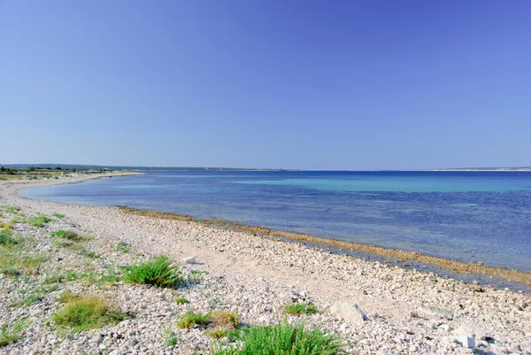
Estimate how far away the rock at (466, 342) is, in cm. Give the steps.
Edge pixels: (455, 339), (475, 341)
True span ≈ 38.9 cm
Span in pixels = √((475 − 455)² + (341 − 339)²) = 20 px
Focal length ≈ 300 px
Distance = focal length × true span ÷ span in pixels = 300 × 38.9 ÷ 20 = 583.5 cm
